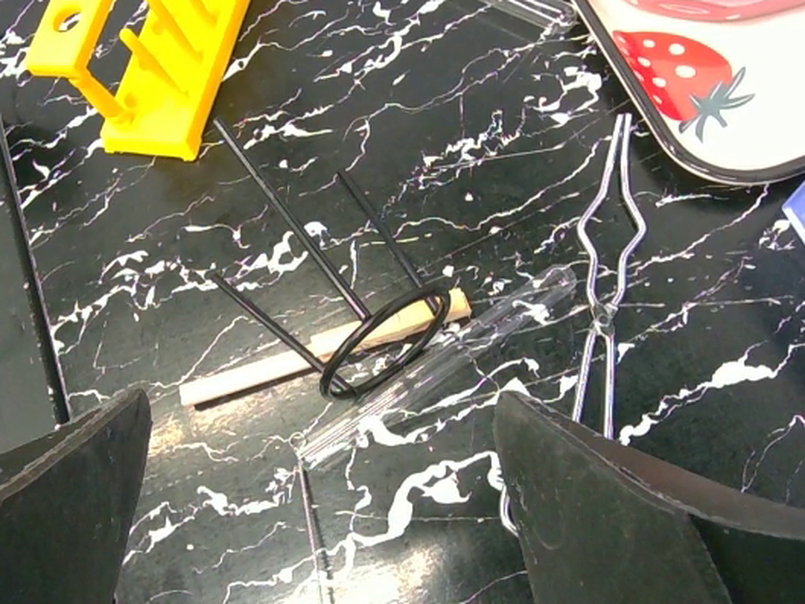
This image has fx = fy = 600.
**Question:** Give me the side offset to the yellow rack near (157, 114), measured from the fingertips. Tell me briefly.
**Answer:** For the yellow rack: 11.8 cm to the left.

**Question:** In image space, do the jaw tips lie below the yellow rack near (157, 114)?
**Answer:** Yes.

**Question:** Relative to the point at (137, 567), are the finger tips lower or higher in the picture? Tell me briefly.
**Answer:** The finger tips are higher in the picture.

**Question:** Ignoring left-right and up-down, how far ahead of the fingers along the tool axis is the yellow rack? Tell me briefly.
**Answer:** Estimated 30.8 cm.

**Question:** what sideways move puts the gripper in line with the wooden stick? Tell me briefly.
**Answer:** From here, 3.2 cm to the left.

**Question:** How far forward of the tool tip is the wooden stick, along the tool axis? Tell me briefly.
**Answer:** The wooden stick: 12.7 cm.

